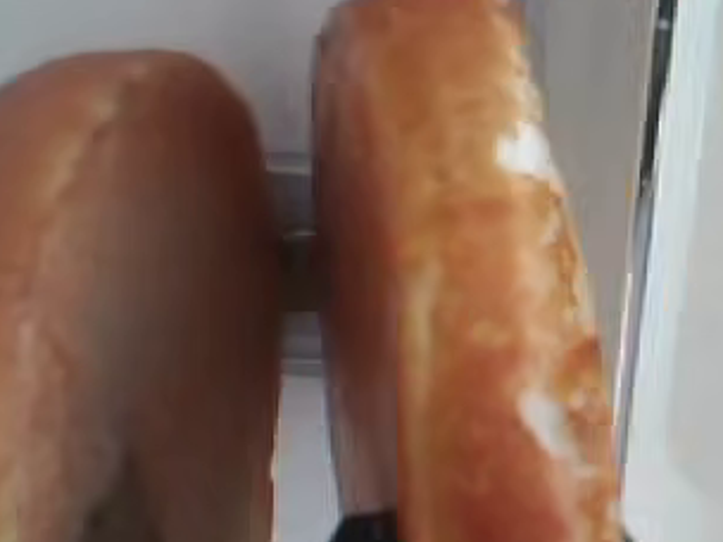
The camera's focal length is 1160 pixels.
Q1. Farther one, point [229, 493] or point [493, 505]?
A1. point [229, 493]

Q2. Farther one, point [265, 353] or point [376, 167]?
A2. point [265, 353]

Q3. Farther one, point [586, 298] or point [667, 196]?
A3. point [667, 196]

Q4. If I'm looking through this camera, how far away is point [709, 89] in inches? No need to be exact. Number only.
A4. 7

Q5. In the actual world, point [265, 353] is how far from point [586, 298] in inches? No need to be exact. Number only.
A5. 3

